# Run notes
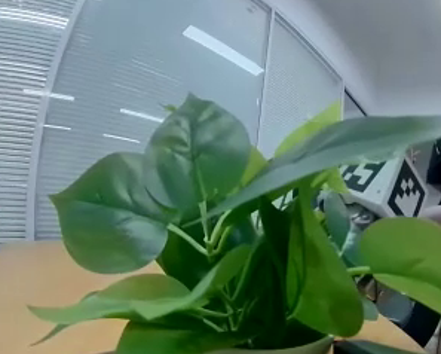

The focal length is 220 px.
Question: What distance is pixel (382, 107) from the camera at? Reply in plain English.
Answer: Roughly 2.86 metres.

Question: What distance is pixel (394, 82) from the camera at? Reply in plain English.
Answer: The camera is 2.68 metres from pixel (394, 82).

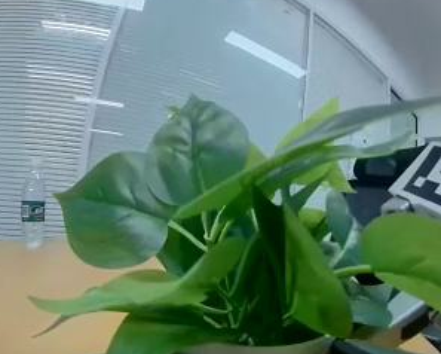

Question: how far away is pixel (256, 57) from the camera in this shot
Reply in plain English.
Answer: That's 1.31 metres.

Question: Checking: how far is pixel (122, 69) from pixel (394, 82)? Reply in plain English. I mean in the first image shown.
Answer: ~3.44 metres

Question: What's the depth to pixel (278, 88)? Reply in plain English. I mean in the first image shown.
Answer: I'd estimate 1.62 metres.

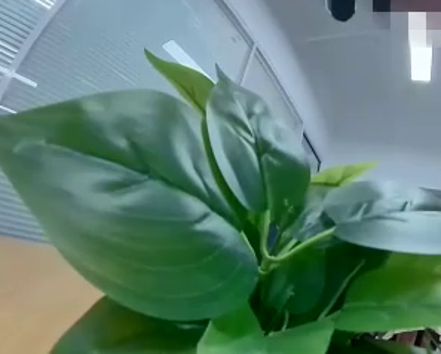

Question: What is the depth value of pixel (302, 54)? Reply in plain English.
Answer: I'd say 2.56 metres.

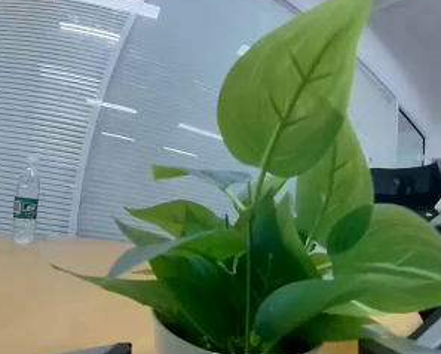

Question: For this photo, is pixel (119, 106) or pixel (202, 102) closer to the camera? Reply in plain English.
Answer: Pixel (119, 106) is in front.

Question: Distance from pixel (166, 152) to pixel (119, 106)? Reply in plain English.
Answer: About 0.29 metres.

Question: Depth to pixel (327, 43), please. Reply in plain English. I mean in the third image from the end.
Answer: Its depth is about 1.61 metres.

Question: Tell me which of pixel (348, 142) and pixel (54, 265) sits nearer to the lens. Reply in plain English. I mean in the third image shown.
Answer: Pixel (54, 265).

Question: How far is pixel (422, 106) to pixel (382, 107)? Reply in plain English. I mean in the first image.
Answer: They're about 0.60 metres apart.

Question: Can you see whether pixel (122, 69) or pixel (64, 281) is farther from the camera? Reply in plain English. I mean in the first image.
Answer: It's pixel (122, 69).

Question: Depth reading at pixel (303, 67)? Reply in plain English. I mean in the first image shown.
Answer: The camera is 1.85 metres from pixel (303, 67).

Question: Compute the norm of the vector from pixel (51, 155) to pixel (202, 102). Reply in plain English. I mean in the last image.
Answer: It's about 0.71 metres.

